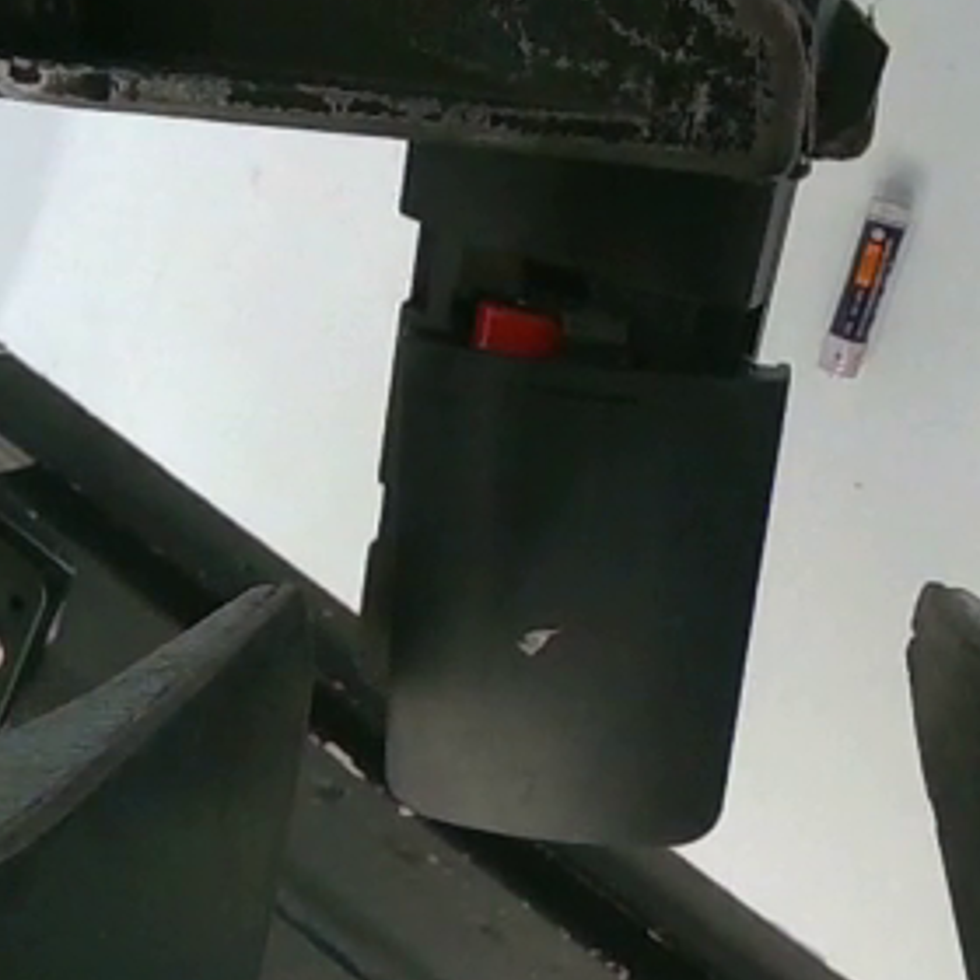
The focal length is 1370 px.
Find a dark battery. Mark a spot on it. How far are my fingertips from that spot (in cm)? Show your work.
Where the fingertips would meet: at (605, 612), depth ≈ 14.9 cm
Dark battery: at (873, 285), depth ≈ 32.2 cm
Forward = object depth - fingertip depth = 32.2 - 14.9 = 17.3 cm
Right of the fingertips ≈ 6.1 cm
Down from the fingertips ≈ -5.7 cm
Total distance = √(forward² + right² + down²) = √(17.3² + 6.1² + (-5.7)²) = 19.2 cm
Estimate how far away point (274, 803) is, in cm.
13.5
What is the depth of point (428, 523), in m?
0.140
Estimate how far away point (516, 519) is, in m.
0.136
